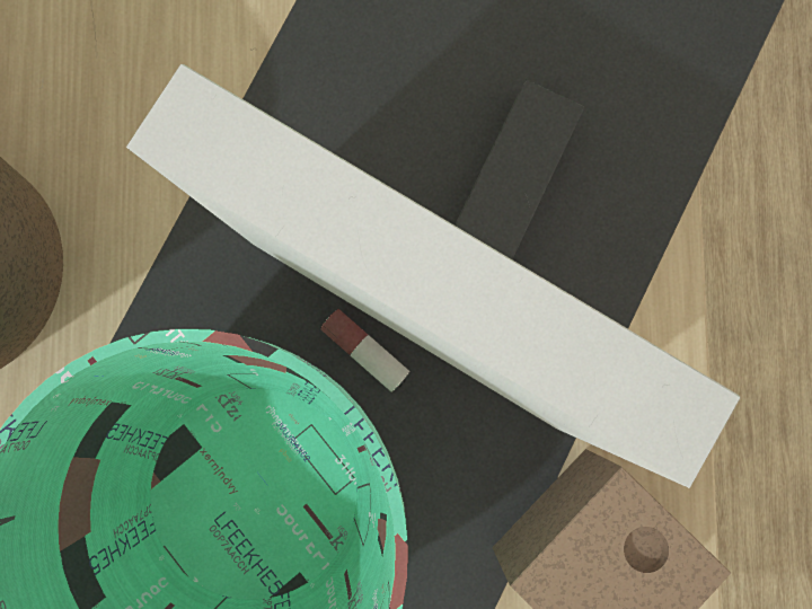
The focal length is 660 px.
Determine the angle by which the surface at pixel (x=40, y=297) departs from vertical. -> 10 deg.
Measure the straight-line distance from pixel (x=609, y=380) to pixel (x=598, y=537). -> 13 cm.
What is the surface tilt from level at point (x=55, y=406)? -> 87 deg.
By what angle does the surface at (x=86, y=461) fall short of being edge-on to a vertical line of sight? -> 12 deg.
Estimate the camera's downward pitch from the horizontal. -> 85 deg.
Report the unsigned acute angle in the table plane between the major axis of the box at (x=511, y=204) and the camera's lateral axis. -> 64 deg.
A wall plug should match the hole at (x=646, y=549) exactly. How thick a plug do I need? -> 2 cm.
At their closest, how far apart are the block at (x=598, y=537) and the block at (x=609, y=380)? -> 2 cm.
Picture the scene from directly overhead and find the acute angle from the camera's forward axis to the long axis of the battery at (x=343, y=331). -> 49 deg.
